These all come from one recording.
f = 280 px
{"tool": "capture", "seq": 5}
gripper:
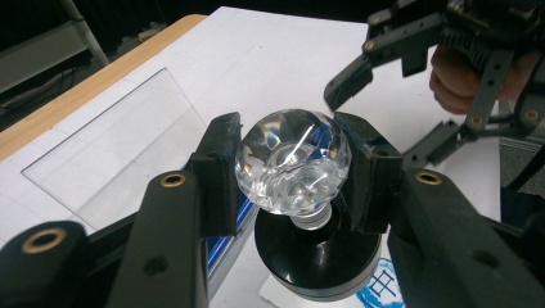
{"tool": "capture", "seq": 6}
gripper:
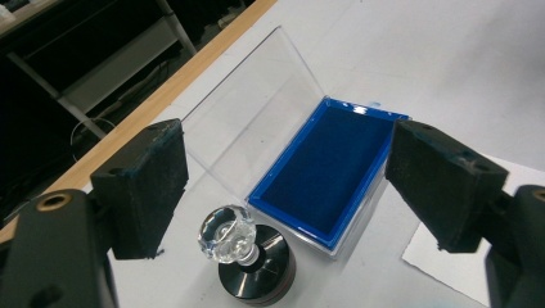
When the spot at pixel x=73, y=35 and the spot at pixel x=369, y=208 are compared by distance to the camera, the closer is the spot at pixel x=369, y=208.
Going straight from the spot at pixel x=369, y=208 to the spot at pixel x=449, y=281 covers 6.7 cm.
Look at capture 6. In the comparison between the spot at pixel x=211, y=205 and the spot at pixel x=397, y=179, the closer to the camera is the spot at pixel x=397, y=179.
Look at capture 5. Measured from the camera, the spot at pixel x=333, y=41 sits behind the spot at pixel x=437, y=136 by 29.5 cm.
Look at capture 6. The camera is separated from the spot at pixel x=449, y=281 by 16.9 cm.
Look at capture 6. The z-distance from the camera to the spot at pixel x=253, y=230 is 16.1 cm.
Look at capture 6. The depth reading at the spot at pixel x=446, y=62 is 28.4 cm.
